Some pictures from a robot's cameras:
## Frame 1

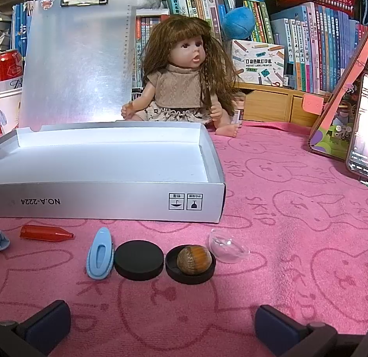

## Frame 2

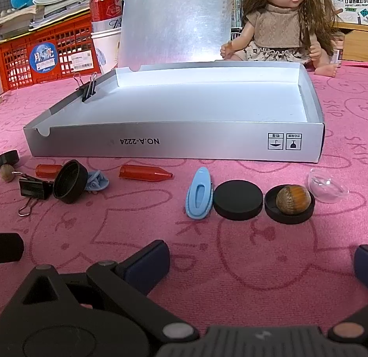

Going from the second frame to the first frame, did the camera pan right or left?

right

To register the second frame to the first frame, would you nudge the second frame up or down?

down

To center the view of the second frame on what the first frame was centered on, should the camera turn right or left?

right

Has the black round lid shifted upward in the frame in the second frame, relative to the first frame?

yes

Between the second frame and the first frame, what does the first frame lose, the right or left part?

left

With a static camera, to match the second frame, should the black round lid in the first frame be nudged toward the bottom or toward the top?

toward the top

